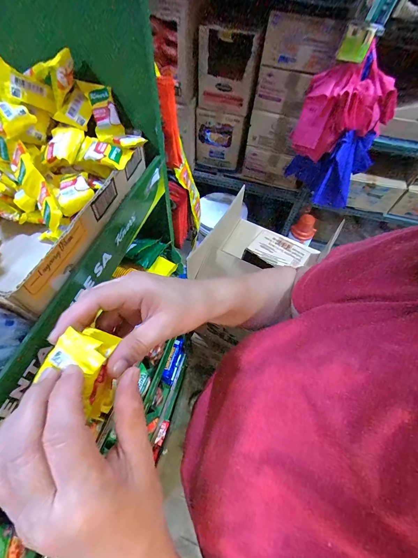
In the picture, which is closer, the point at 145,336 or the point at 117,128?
the point at 145,336

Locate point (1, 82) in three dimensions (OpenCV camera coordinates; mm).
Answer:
(-222, -210, 290)

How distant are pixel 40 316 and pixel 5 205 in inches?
6.61

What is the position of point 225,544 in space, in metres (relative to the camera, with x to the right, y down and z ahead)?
(0.013, 0.206, 0.210)

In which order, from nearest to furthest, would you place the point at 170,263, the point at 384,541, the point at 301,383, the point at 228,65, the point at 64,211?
the point at 384,541, the point at 301,383, the point at 64,211, the point at 170,263, the point at 228,65

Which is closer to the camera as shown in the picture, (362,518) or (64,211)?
(362,518)

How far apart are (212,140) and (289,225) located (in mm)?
588

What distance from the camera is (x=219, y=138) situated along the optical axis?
1.29 meters

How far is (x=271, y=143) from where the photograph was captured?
4.027ft

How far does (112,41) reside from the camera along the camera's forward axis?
297 millimetres

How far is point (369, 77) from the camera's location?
31.95 inches

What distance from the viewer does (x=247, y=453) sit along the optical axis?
229 millimetres

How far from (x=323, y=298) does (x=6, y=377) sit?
306mm

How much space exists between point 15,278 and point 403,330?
383 millimetres

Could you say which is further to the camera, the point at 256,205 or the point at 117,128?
the point at 256,205

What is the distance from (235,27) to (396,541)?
49.16 inches

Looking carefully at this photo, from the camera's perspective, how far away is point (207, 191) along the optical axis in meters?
1.55

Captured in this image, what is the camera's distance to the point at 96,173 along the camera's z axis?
342 mm

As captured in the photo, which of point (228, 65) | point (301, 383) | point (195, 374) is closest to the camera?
point (301, 383)

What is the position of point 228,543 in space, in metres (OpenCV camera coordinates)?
(0.015, 0.204, 0.209)

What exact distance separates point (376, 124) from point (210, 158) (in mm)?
743

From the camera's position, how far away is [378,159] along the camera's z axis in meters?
1.09

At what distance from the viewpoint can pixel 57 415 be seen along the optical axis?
14.4 centimetres
